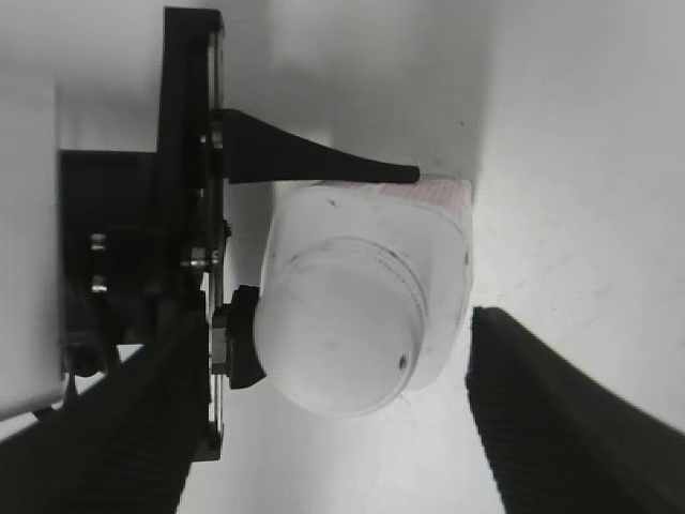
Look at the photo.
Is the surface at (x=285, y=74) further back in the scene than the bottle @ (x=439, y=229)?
Yes.
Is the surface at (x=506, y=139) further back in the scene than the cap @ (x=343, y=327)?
Yes.
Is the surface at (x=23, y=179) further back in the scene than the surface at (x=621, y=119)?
No.
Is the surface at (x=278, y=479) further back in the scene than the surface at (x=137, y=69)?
Yes.
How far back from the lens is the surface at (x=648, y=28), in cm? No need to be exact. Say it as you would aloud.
Nineteen centimetres.
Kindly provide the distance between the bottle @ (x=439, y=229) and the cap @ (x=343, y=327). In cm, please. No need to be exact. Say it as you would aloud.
Four centimetres.
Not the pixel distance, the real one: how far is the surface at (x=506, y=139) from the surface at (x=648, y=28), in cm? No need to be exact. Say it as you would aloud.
Six centimetres.
